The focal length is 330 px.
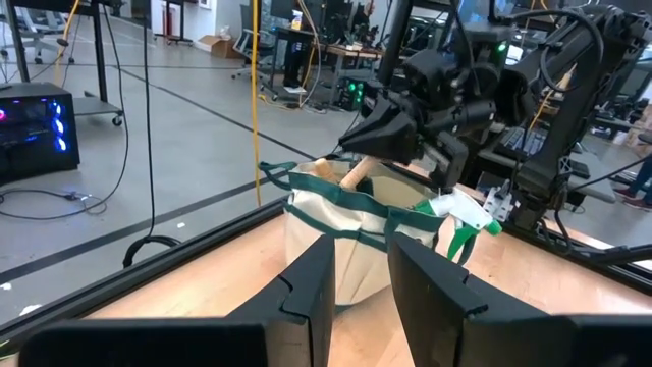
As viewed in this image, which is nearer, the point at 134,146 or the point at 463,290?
the point at 463,290

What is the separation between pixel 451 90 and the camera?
35.0 cm

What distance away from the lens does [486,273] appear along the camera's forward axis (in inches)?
21.13

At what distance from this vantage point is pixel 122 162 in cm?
223.3

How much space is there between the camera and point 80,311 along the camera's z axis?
1.051 feet

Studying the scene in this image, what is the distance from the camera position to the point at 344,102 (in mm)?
4733

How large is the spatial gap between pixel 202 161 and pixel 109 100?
1301 mm

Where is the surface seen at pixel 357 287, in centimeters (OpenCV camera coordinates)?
(3.1, 10.9, 35.6)

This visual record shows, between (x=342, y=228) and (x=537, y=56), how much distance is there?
36.5cm

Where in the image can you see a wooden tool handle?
[355, 173]

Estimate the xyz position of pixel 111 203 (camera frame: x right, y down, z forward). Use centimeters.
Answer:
(-121.0, 9.3, 182.1)

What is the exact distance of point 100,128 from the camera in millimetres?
2615

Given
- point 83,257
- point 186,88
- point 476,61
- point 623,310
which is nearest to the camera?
point 476,61

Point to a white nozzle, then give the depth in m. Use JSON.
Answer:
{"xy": [464, 216], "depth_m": 0.360}

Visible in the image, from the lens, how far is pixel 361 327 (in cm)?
38.5

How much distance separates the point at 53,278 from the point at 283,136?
2.303m

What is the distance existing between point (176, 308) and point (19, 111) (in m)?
2.134

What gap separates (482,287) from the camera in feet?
0.217

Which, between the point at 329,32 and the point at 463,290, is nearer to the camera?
the point at 463,290
